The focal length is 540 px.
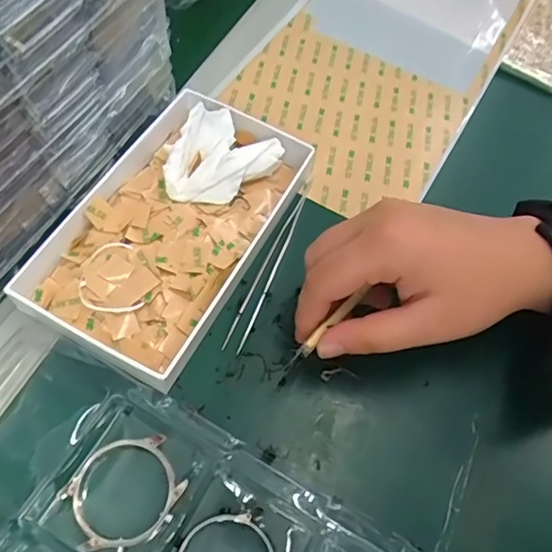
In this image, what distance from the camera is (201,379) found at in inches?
11.30

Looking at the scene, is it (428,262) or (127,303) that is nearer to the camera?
(428,262)

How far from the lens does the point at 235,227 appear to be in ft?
1.064

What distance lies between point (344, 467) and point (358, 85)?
274mm

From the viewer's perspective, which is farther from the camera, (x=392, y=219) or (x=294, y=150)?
(x=294, y=150)

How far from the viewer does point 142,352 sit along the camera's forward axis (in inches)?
11.21

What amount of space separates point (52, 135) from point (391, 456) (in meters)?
0.240

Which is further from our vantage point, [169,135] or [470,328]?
[169,135]

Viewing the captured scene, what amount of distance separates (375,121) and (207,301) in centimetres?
19.0

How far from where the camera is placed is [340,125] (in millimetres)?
387

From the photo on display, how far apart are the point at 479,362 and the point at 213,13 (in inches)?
14.32

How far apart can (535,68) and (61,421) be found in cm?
41.8

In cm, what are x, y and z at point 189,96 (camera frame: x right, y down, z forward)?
(-5.7, -11.9, 35.6)

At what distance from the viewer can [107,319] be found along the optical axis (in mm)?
289

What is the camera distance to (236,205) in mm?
334

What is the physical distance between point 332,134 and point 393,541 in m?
0.259

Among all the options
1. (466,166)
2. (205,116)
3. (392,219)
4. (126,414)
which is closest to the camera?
(392,219)

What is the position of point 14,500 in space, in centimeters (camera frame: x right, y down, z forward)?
(-12.3, 10.6, 25.2)

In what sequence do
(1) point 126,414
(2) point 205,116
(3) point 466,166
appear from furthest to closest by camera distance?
(3) point 466,166 → (2) point 205,116 → (1) point 126,414

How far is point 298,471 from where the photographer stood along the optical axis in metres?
0.266

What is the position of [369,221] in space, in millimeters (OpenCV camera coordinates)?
(44, -26, 257)

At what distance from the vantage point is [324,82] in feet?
1.333

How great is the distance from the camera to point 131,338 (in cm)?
28.7
